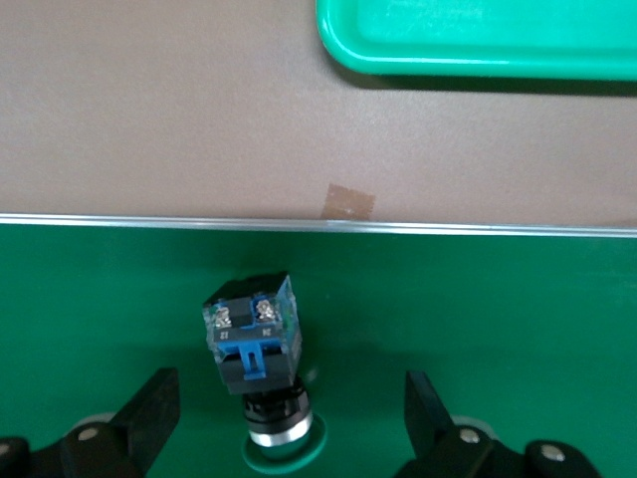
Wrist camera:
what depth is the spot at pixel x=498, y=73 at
19.8 cm

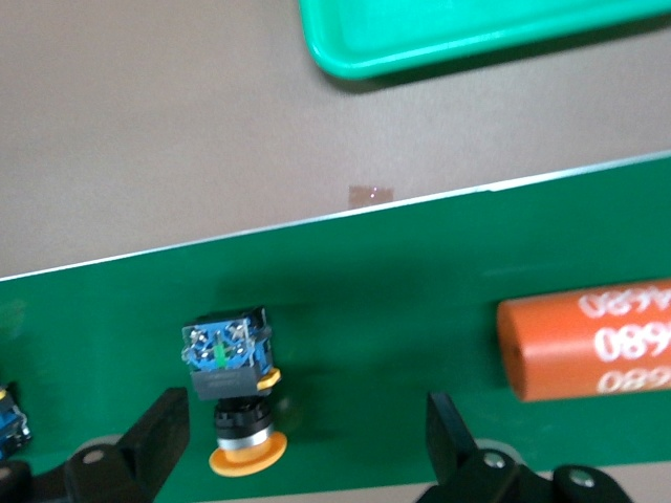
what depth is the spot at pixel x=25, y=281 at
23.2 cm

